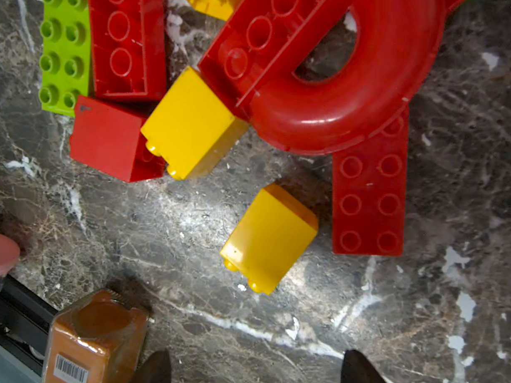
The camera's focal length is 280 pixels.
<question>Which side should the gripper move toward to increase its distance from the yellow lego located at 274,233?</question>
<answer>Left.</answer>
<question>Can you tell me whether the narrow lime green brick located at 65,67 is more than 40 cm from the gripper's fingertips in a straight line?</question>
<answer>No.</answer>
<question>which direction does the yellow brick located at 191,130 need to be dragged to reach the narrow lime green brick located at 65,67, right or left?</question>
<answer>Left.</answer>
